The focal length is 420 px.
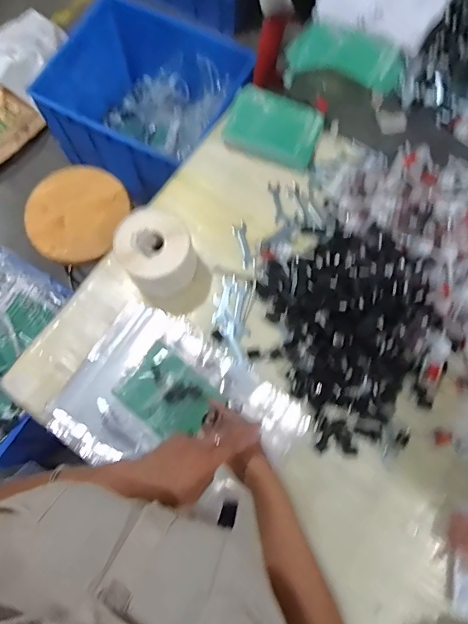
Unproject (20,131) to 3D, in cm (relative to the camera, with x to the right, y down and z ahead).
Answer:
(-83.5, -70.5, 164.2)

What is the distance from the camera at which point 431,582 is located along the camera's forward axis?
67.0cm

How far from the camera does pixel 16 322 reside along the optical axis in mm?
1094

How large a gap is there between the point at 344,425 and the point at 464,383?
0.219 metres

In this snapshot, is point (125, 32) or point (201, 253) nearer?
point (201, 253)

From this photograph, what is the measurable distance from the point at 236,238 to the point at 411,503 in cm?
55.4

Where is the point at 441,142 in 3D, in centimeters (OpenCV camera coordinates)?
(38.1, -31.1, 76.9)

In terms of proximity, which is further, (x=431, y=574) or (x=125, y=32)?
(x=125, y=32)

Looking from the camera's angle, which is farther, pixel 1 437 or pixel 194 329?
pixel 1 437

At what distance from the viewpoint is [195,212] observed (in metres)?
0.838

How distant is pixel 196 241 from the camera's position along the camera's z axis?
0.810 meters

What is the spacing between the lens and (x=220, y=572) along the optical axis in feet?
0.999

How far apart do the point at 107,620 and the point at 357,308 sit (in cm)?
57.1

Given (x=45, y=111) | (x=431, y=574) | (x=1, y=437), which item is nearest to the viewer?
(x=431, y=574)

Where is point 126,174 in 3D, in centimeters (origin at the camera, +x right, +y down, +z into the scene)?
(-34.3, -43.8, 134.1)

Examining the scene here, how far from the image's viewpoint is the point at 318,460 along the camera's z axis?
0.704 m

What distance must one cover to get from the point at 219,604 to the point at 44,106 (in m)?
1.502

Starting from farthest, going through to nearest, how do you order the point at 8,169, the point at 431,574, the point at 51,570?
the point at 8,169
the point at 431,574
the point at 51,570

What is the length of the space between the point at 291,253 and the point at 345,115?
310mm

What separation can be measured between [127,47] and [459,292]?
1.416 meters

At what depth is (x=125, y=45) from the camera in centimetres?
148.2

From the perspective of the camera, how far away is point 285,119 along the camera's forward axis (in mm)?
869

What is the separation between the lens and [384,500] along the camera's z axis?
0.691 m
